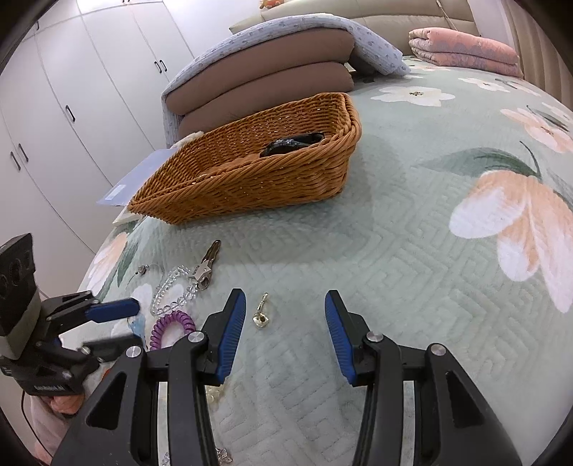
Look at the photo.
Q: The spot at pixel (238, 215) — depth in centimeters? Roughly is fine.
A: 23
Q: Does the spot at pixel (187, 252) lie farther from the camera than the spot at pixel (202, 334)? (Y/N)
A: Y.
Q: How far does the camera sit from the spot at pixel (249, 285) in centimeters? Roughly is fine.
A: 17
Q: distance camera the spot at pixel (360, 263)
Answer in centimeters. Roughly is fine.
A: 14
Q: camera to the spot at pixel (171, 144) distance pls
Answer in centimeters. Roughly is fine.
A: 73
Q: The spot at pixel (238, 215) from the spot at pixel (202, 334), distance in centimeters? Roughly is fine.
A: 17
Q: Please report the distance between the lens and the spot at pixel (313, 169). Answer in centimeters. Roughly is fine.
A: 16
